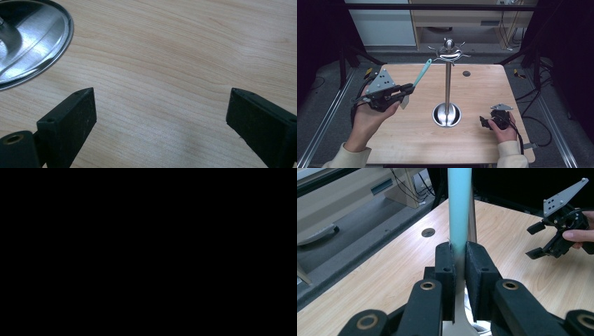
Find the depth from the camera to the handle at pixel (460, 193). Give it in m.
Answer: 0.082 metres
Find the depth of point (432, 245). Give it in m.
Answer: 0.577 metres
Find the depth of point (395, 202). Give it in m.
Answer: 1.991 metres
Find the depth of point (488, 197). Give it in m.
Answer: 1.481 metres
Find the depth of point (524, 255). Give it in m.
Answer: 0.495 metres
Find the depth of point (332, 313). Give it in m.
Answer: 0.458 metres
